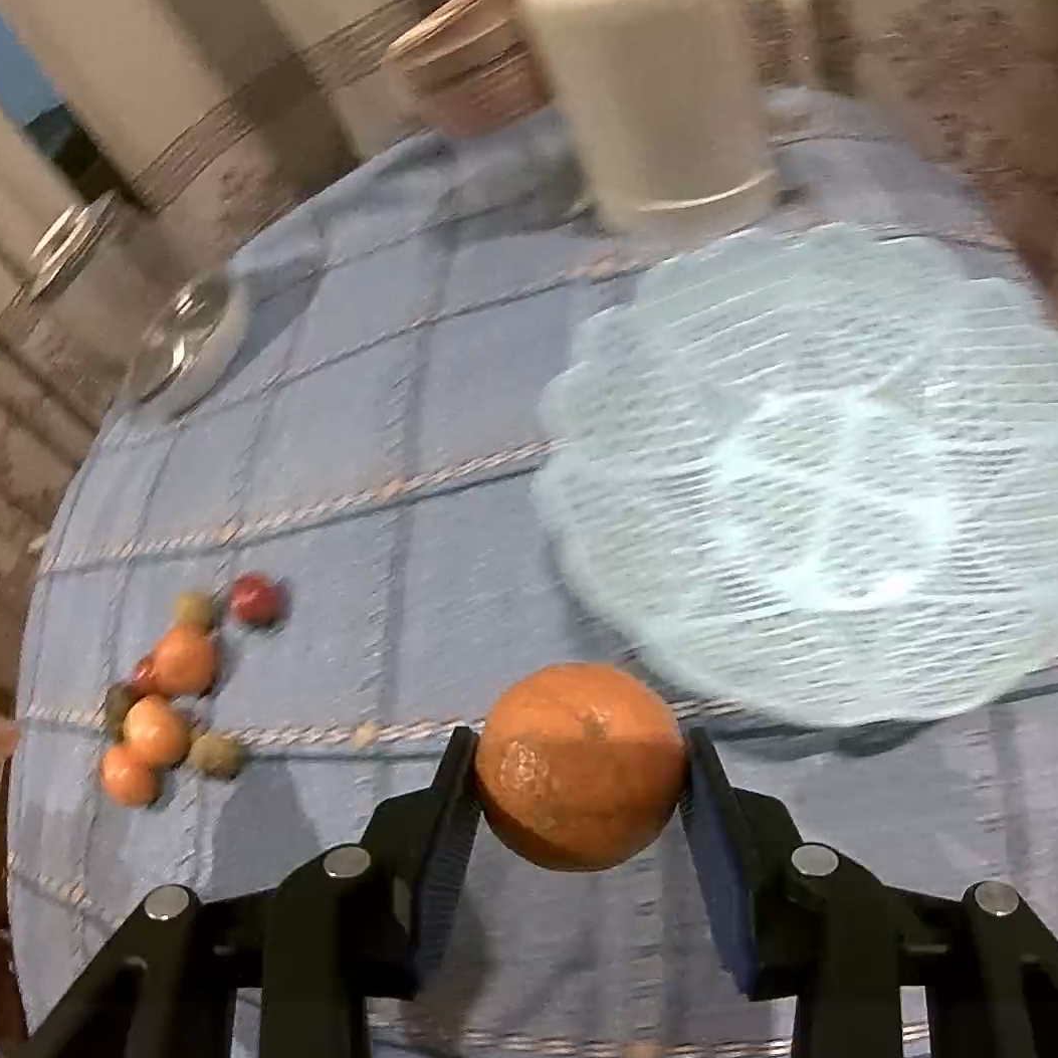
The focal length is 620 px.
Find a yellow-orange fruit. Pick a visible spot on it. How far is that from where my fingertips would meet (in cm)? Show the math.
Where the fingertips would meet: pixel (580, 760), depth: about 12.9 cm
Yellow-orange fruit: pixel (579, 760), depth: about 10.1 cm
Forward = object depth - fingertip depth = 10.1 - 12.9 = -2.8 cm
Right of the fingertips: about 0.0 cm
Down from the fingertips: about -0.8 cm
Total distance = sqrt(forward^2 + right^2 + down^2) = sqrt((-2.8)^2 + 0.0^2 + (-0.8)^2) = 2.9 cm
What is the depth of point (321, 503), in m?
0.331
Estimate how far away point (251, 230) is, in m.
0.499
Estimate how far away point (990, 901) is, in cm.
6.2
